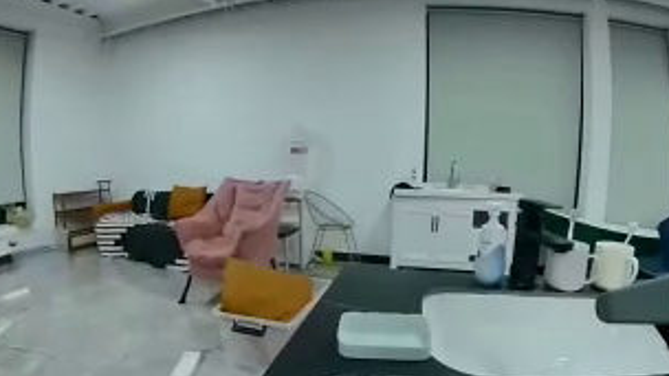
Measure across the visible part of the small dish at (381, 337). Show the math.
Actual span ≈ 11.9 cm
Edges: (337, 337), (428, 337)
Apparent span = 428 − 337 = 91 px
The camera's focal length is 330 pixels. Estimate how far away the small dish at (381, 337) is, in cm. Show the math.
Depth = focal length × actual span ÷ apparent span = 330 × 11.9 ÷ 91 = 43.2 cm
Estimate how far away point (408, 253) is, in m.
2.72
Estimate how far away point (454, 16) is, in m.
2.92
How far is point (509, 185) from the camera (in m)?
3.03
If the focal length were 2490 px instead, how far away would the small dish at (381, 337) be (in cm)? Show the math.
Depth = focal length × actual span ÷ apparent span = 2490 × 11.9 ÷ 91 = 325.6 cm
